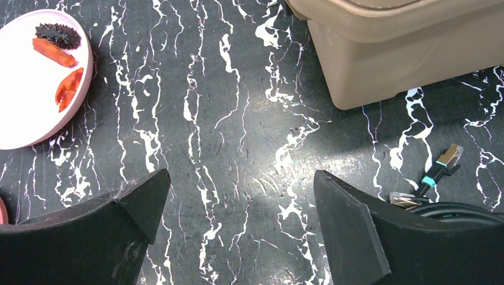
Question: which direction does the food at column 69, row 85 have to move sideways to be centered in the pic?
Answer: right

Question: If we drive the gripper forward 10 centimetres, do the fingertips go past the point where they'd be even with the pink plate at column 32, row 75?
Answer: no

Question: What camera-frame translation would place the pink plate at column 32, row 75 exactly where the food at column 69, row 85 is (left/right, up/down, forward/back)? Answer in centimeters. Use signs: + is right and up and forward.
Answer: [8.2, -2.4, -4.0]

